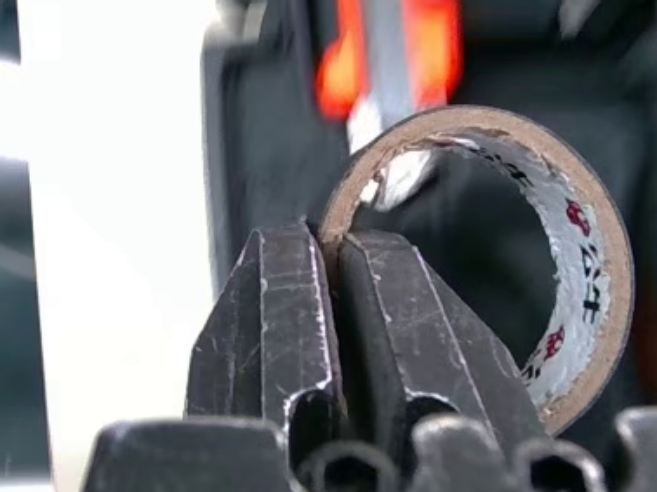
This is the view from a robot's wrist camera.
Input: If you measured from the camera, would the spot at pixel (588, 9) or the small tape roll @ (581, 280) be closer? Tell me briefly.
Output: That would be the small tape roll @ (581, 280).
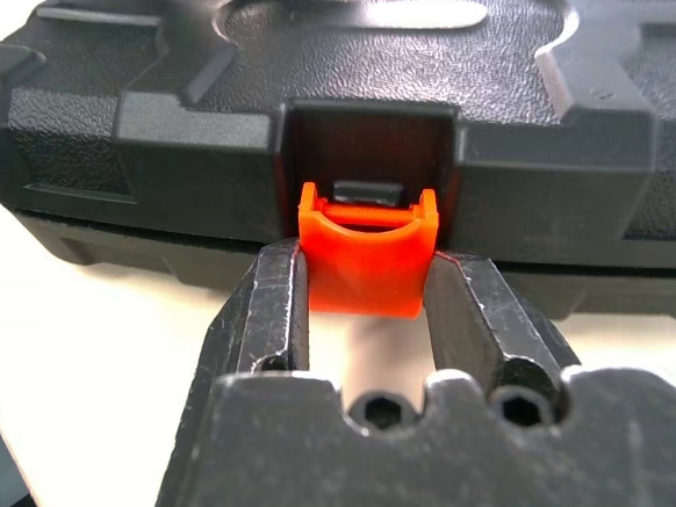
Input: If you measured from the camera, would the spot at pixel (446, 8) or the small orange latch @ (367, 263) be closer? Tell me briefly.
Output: That would be the small orange latch @ (367, 263).
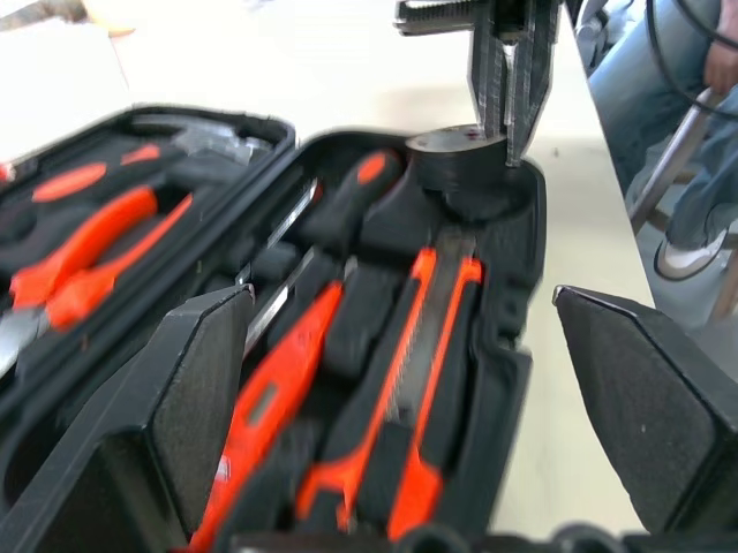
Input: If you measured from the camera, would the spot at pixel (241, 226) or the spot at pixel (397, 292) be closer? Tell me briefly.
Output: That would be the spot at pixel (397, 292).
